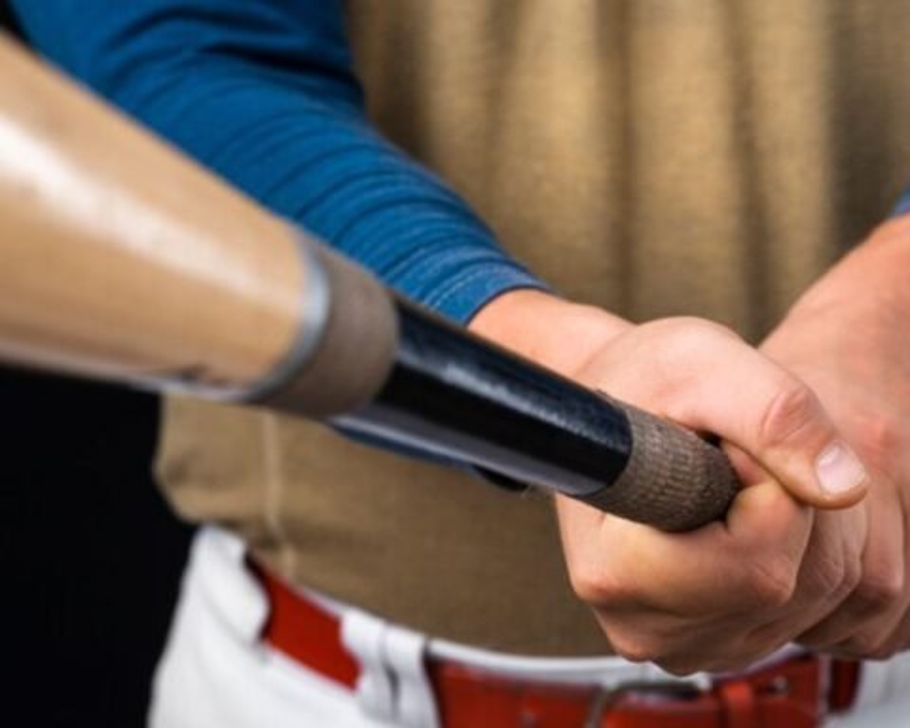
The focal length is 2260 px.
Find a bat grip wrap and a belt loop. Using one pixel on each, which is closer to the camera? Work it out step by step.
Bat grip wrap: pixel (668, 476), depth ≈ 65.5 cm
Belt loop: pixel (370, 664), depth ≈ 94.8 cm
Compare the depths: 65.5 < 94.8
Closer: bat grip wrap
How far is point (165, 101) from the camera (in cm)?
85.9
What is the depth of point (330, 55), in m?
0.88
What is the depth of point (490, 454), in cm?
59.5
